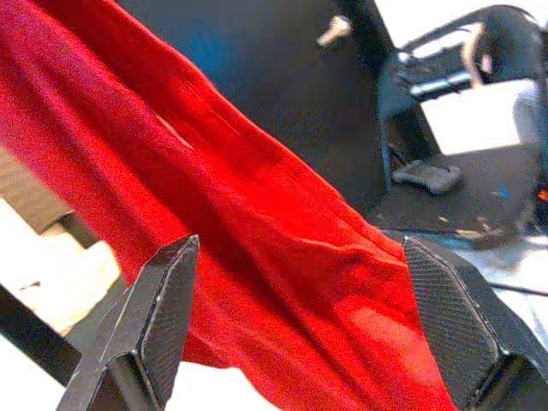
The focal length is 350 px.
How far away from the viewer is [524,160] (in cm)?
81.0

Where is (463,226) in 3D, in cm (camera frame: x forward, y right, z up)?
(75.4, 41.7, -5.8)

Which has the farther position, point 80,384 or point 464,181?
point 464,181

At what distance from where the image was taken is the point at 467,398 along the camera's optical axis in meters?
0.075

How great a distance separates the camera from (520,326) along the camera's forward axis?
70 mm

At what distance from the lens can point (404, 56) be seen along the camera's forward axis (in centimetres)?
89.9

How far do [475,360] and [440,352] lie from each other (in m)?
0.016

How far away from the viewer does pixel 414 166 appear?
0.969m

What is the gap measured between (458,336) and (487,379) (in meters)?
0.011

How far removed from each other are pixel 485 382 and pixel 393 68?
3.236 ft

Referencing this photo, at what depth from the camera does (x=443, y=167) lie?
92.5cm

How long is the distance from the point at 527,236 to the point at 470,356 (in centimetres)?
86.2

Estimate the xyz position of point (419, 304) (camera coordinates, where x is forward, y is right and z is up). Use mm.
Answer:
(101, 43, -31)

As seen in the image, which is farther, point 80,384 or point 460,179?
point 460,179

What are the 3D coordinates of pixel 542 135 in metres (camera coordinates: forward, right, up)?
(0.758, 0.593, 0.142)

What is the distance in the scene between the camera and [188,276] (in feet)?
0.321

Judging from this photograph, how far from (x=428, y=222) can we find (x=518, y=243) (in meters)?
0.208

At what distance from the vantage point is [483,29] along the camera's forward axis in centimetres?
77.7

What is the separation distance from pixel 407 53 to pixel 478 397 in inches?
38.43

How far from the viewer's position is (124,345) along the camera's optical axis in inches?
2.64
